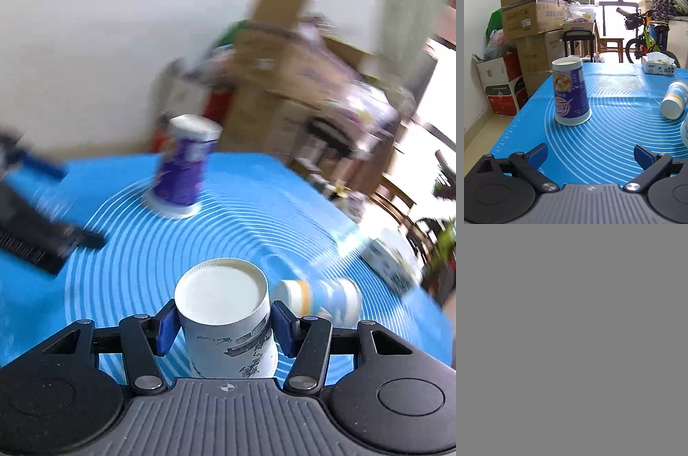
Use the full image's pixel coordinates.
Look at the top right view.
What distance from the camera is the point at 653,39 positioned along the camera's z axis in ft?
3.241

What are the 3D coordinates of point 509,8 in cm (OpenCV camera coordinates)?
(-41.5, -60.2, 60.5)

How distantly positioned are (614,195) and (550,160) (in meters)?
0.189

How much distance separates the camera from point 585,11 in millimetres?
765

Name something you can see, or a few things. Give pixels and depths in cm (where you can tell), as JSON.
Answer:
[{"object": "mat", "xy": [610, 139], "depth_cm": 24.9}, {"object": "tall purple cup", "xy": [570, 93], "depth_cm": 25.9}, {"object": "orange band", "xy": [677, 97]}, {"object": "tissue box", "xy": [658, 68], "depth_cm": 46.7}]

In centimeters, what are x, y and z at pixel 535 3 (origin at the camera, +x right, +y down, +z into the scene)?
(-23.5, -57.3, 57.7)

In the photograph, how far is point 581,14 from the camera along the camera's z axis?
758mm

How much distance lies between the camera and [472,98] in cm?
95.9

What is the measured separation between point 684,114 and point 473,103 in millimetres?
1337

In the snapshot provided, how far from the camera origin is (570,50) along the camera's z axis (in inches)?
45.22

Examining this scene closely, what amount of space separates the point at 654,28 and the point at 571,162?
1.060m

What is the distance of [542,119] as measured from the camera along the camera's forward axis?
31.9 centimetres

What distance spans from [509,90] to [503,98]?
0.377 feet

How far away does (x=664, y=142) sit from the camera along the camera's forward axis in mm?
219

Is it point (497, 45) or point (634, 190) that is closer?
point (634, 190)

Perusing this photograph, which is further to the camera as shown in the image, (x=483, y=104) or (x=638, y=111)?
(x=483, y=104)

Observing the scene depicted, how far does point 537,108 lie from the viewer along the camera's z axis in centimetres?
36.1

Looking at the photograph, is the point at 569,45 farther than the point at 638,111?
Yes
